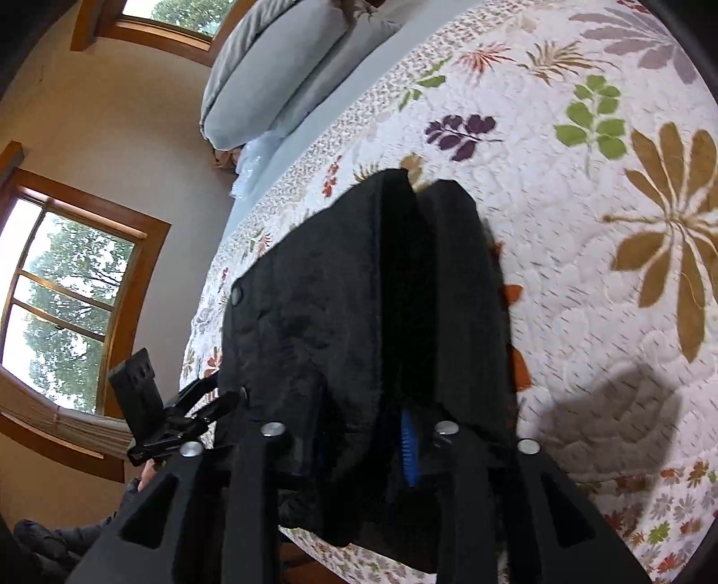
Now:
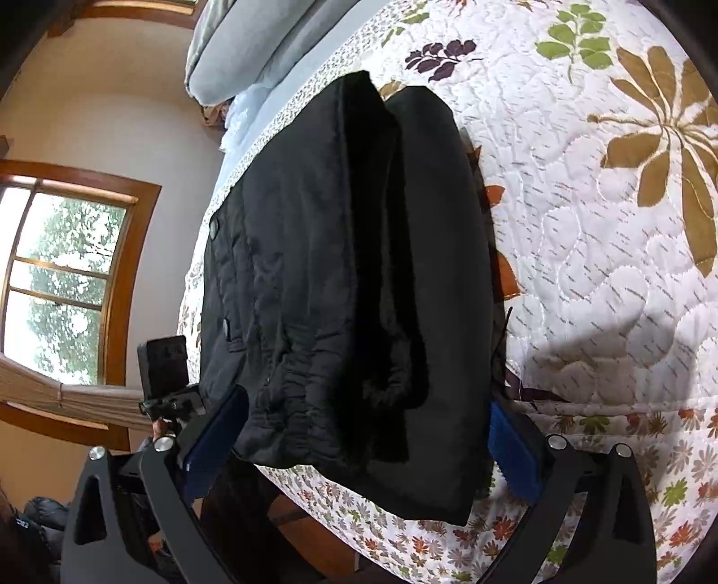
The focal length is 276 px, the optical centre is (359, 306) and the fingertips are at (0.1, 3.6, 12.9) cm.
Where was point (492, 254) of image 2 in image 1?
[509, 350]
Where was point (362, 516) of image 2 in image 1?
[381, 567]
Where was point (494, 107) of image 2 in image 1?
[516, 200]
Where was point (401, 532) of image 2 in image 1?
[419, 580]
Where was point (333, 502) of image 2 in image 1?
[352, 555]
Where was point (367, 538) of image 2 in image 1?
out of view
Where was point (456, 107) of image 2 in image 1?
[478, 194]
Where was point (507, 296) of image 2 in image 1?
[520, 388]
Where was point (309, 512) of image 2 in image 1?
[323, 562]
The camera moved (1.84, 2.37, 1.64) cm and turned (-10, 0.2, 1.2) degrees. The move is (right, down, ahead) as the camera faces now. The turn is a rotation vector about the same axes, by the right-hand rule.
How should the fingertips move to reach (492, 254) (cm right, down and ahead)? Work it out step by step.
Same point in image 1: (509, 350)
Lens distortion: too large to triangulate
Estimated depth ≈ 11.8 cm
Right of the camera ≈ 6.3 cm
Down from the camera ≈ -2.4 cm
Offset = (right, down, depth) - fingertips = (6.3, -2.4, 11.8) - (0.1, 3.6, 12.9) = (6.2, -6.0, -1.1) cm
Would the fingertips close on that exact spot? no
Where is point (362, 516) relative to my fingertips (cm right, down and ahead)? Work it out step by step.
Same point in image 1: (381, 567)
Lens distortion: too large to triangulate
Estimated depth ≈ 16.0 cm
Right of the camera ≈ 0.2 cm
Down from the camera ≈ 15.5 cm
Offset = (right, down, depth) - fingertips = (0.2, 15.5, 16.0) - (0.1, 3.6, 12.9) = (0.1, 11.9, 3.1) cm
Would the fingertips close on that exact spot? no
